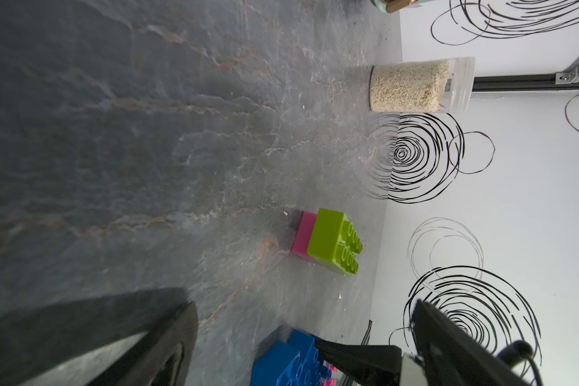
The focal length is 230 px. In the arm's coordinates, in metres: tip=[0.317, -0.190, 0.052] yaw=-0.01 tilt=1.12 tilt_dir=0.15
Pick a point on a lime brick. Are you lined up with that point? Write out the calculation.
Lime brick: pixel (330, 241)
Spot straight below the gripper: (222, 277)
Offset right in the image ≈ 0.061 m
Offset up in the image ≈ -0.007 m, after correcting for the viewing angle (in raw pixels, the point is above the landing spot)
Image right, in the arm's axes = (cos(yaw), sin(yaw)) = (cos(-0.01), sin(-0.01)) = (1.000, -0.010)
Image up, in the arm's axes = (-sin(yaw), cos(yaw)) = (0.010, 1.000)
Move = offset right × image right + offset up × image up = 0.061 × (1.000, -0.010) + (-0.007) × (0.010, 1.000) = (0.061, -0.008) m
New position = tip + move = (0.317, -0.190) + (0.061, -0.008) = (0.378, -0.198) m
Length of the move = √(0.061² + (-0.008)²) = 0.062 m
Lined up (within 0.02 m)? 0.062 ≥ 0.02, so no
